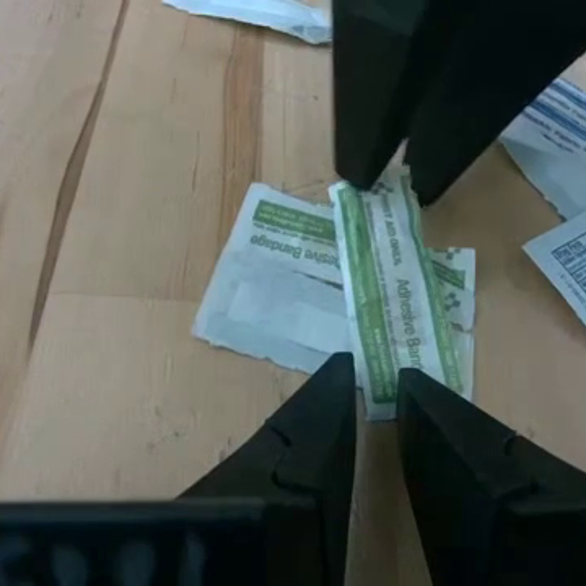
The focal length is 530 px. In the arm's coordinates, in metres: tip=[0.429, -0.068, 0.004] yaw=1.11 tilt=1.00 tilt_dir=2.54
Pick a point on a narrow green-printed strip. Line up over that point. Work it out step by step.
Narrow green-printed strip: pixel (357, 235)
Where the gripper would land: (372, 389)
Offset right in the picture: about -0.003 m
Offset up in the picture: about 0.036 m
Picture right, in the arm's axes = (cos(yaw), sin(yaw)) = (cos(1.11), sin(1.11)) = (0.445, 0.896)
Picture up, in the arm's axes = (-sin(yaw), cos(yaw)) = (-0.896, 0.445)
Move = offset right * picture right + offset up * picture up = -0.003 * (0.445, 0.896) + 0.036 * (-0.896, 0.445) = (-0.034, 0.013) m
Goal = tip + move = (0.429, -0.068) + (-0.034, 0.013) = (0.395, -0.055) m
Distance to move = sqrt((-0.034)^2 + 0.013^2) = 0.036 m
Already lined up (within 0.02 m)? 0.036 >= 0.02, so no
